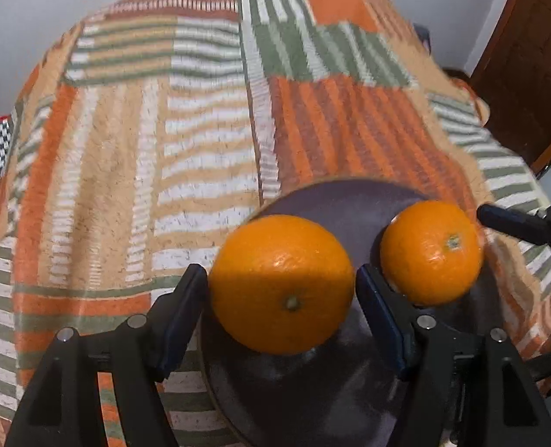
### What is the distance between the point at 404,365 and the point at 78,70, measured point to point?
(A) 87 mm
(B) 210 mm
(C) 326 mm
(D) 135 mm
(C) 326 mm

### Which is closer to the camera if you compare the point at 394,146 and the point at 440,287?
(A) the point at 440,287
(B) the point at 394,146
(A) the point at 440,287

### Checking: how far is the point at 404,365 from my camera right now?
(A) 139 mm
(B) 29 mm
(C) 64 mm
(C) 64 mm

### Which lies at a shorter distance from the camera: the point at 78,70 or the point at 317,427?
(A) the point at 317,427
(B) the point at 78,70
(A) the point at 317,427

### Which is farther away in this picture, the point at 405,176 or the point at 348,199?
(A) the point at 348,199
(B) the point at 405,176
(B) the point at 405,176

